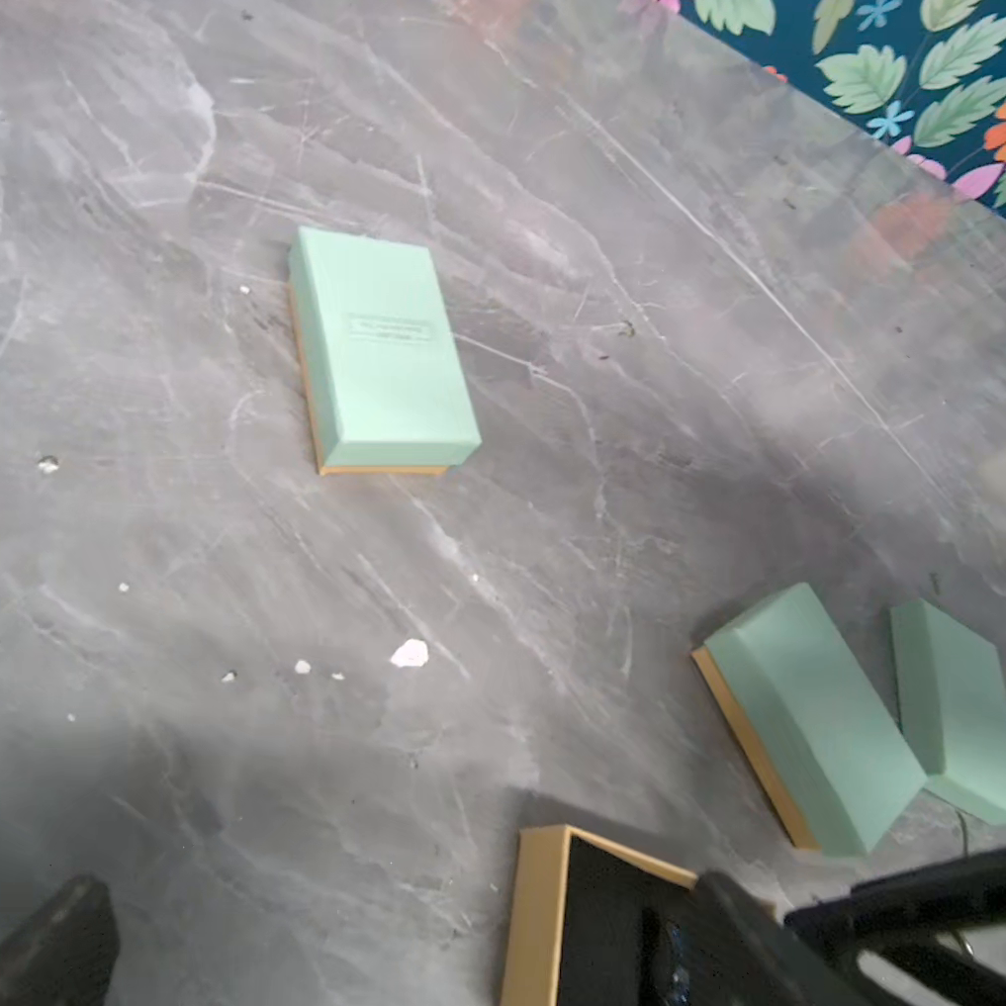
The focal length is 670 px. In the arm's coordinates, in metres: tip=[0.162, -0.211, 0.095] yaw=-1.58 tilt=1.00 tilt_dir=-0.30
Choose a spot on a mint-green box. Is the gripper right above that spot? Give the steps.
Mint-green box: pixel (388, 396)
Spot straight below the gripper: (264, 900)
Gap right in the image ~ 0.019 m
Gap up in the image ~ 0.132 m
Image right, in the arm's axes = (cos(yaw), sin(yaw)) = (cos(-1.58), sin(-1.58)) = (-0.009, -1.000)
Image up, in the arm's axes = (-sin(yaw), cos(yaw)) = (1.000, -0.009)
Move = gap right * image right + gap up * image up = 0.019 * (-0.009, -1.000) + 0.132 * (1.000, -0.009) = (0.132, -0.020) m
Target = tip + move = (0.162, -0.211) + (0.132, -0.020) = (0.294, -0.231) m
Distance to move = sqrt(0.132**2 + (-0.020)**2) = 0.134 m
Lined up (within 0.02 m)? 0.134 >= 0.02, so no
